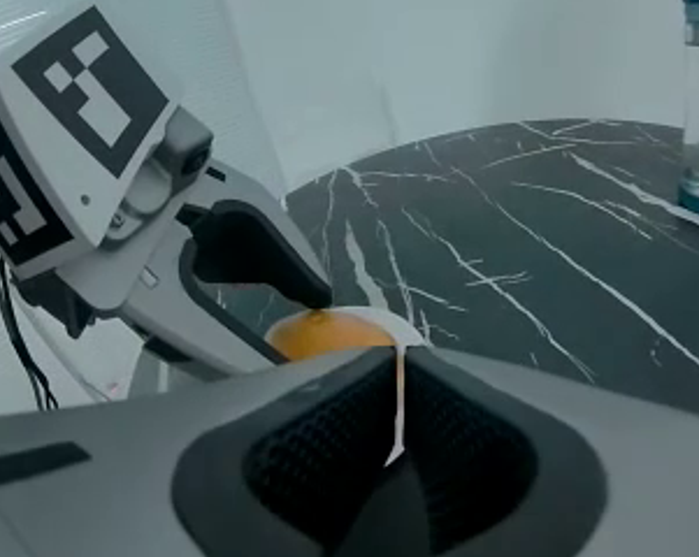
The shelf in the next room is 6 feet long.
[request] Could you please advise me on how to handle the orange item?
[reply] Grip it gently around its sides so that it isn't squashed or dropped.
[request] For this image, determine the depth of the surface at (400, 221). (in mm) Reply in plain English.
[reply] It's about 439mm away.
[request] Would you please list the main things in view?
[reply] Robot grippers, table, orange item, bottle, black-and-white markers
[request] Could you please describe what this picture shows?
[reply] Two robot grippers are near a rounded orange item at a dark, white-veined marble-look table, with part of a clear bottle at the right edge.
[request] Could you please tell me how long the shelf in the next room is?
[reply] 6 feet
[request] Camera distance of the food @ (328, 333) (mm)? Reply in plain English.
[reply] Roughly 215mm.
